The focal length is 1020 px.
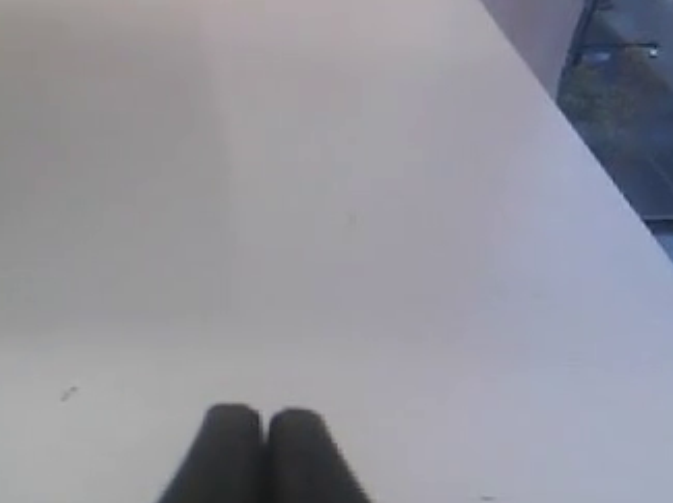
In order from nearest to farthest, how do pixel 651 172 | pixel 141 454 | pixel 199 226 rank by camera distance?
pixel 141 454 < pixel 199 226 < pixel 651 172

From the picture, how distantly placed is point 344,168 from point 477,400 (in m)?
0.152

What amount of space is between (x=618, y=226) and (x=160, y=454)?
0.248 meters

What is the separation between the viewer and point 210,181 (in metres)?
0.453

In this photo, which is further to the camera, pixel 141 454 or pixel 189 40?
pixel 189 40

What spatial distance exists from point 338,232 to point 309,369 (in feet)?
0.284

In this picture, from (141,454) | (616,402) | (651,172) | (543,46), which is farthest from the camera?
(651,172)

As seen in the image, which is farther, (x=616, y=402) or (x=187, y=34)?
(x=187, y=34)

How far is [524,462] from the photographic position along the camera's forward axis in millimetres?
347

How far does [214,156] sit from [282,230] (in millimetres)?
63

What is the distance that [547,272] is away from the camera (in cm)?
43.7

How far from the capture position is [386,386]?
36.6 centimetres

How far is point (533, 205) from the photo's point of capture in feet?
1.566

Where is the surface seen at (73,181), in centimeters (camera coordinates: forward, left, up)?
(43.6, 11.4, 3.1)

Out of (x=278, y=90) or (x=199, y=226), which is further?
(x=278, y=90)

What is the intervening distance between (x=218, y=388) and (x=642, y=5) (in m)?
2.589

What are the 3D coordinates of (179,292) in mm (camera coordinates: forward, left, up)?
(389, 60, -16)

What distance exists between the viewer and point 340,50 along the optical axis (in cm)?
58.1

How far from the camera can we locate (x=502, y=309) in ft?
1.350

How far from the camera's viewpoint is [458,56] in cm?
59.6

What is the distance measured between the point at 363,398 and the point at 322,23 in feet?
1.025

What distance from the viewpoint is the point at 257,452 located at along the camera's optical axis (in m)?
0.104

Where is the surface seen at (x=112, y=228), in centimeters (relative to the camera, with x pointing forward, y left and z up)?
(41.4, 9.2, 0.9)
